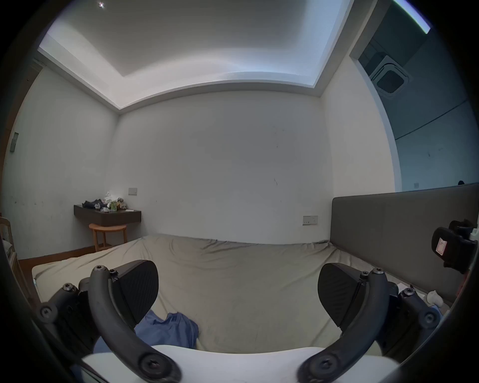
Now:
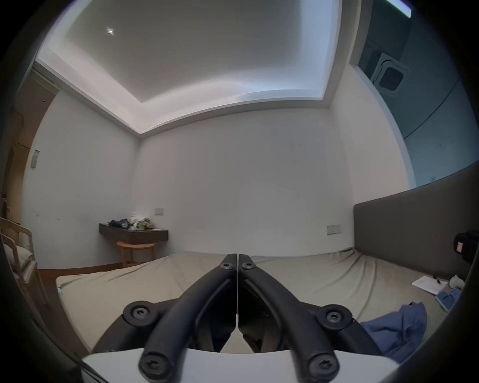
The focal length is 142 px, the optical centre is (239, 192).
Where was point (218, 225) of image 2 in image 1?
[191, 208]
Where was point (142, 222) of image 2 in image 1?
[115, 203]
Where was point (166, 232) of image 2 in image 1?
[139, 213]
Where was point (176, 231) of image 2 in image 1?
[150, 212]
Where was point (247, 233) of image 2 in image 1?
[220, 217]
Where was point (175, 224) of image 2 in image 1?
[149, 204]
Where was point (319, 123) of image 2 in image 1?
[307, 110]
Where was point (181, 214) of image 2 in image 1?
[155, 195]
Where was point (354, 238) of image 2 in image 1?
[331, 231]
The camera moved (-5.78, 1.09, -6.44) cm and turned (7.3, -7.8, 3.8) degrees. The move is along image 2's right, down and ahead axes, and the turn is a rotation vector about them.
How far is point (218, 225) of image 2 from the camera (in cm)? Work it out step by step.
Same point in image 1: (191, 208)
Lens distortion: small
With the camera's turn undone = (191, 208) rotated by (-7.3, 7.8, -3.8) degrees = (213, 228)
Disparity in x = 213 - 218 = -5 px, too small to triangulate
Depth by eye ~ 155.8 cm
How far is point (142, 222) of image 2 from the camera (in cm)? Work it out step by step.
Same point in image 1: (115, 203)
Lens distortion: too large to triangulate
Depth by eye ~ 141.1 cm
